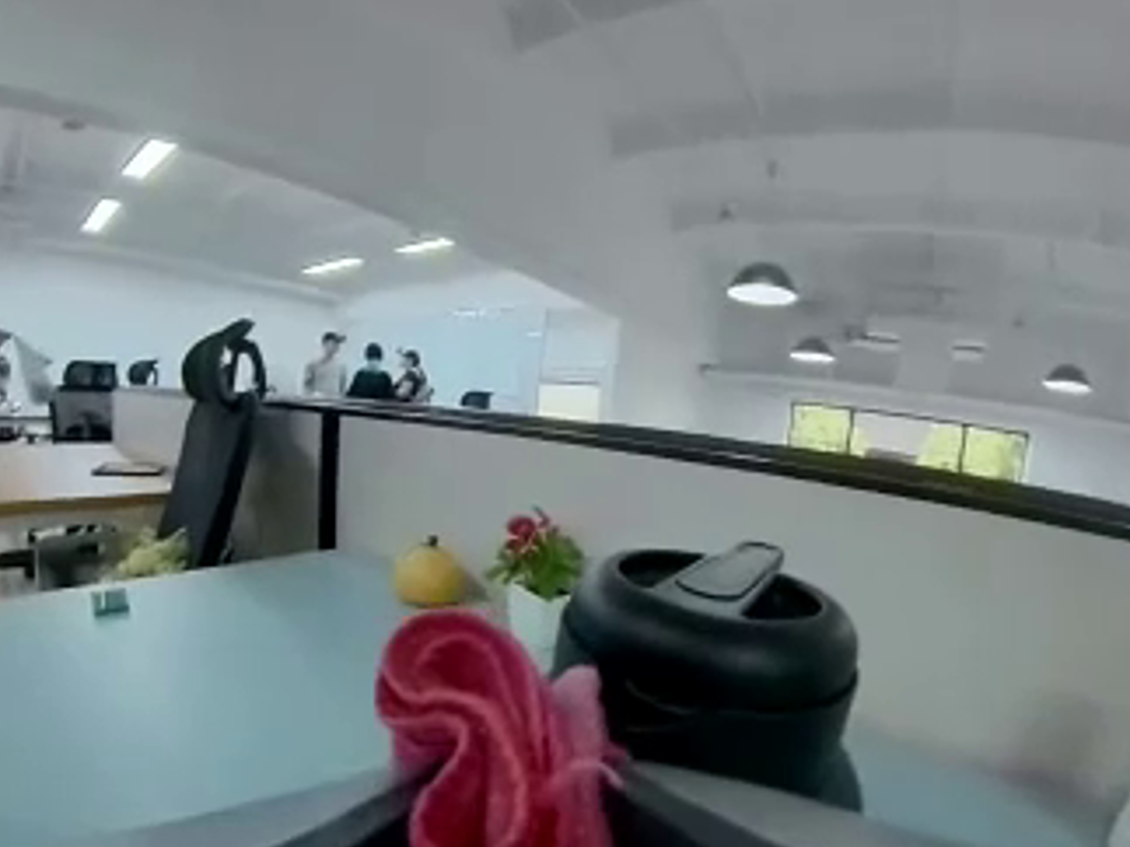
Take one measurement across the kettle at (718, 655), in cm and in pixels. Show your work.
True size ≈ 8.4 cm
Opposite edges: (565, 619), (854, 688)
Size in the image = √((854 − 565)² + (688 − 619)²) = 297 px
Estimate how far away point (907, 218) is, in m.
3.790
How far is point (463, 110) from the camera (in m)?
3.077
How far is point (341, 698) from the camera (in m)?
0.446
